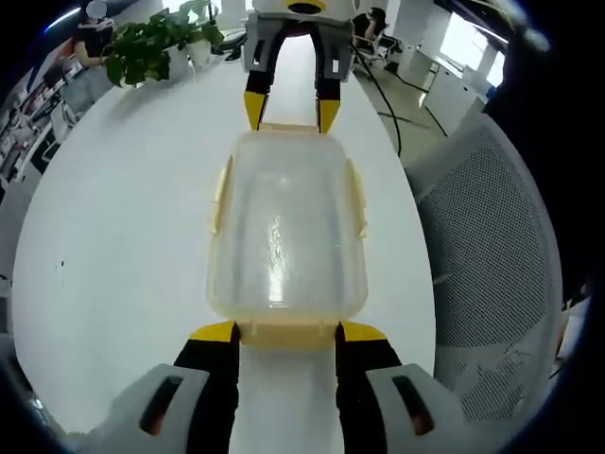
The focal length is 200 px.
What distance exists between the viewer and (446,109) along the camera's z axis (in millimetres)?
1582

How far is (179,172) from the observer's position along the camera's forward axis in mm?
248

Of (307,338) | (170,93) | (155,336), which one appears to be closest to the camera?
(307,338)

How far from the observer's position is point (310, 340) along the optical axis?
11.1cm

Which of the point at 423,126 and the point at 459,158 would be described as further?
the point at 423,126

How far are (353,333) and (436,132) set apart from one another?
2472 millimetres

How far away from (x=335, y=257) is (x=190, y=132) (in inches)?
12.32

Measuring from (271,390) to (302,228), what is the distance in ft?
0.561

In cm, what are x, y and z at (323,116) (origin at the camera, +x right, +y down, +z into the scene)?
(2.6, -11.1, 17.5)

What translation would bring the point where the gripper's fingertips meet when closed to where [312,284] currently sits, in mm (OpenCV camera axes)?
(17, 1, 59)

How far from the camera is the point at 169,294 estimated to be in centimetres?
18.0

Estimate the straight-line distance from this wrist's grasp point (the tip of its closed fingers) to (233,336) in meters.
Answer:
0.047

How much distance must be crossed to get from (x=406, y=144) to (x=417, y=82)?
6.399ft

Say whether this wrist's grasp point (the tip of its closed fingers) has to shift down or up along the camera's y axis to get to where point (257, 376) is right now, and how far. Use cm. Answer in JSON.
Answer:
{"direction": "down", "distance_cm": 9.3}

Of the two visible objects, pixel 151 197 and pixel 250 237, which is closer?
pixel 250 237

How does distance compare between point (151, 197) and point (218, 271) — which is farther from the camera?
point (151, 197)

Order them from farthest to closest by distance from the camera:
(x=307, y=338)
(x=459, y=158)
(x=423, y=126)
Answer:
(x=423, y=126), (x=459, y=158), (x=307, y=338)

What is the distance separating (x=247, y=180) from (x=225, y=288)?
0.398 ft

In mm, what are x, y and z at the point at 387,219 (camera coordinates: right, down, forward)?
(114, -12, 237)

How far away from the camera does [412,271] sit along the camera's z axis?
8.26 inches

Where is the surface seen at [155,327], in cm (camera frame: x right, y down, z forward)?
(-15.8, 10.9, 16.1)

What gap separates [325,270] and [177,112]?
428 millimetres

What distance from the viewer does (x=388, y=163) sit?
28.3 centimetres

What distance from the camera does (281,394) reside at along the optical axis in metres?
0.147

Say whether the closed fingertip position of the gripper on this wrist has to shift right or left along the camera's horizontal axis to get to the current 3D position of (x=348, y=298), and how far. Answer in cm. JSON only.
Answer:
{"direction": "right", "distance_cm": 5.2}

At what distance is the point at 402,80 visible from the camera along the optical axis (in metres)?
2.239

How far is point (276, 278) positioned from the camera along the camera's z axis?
7.20 inches
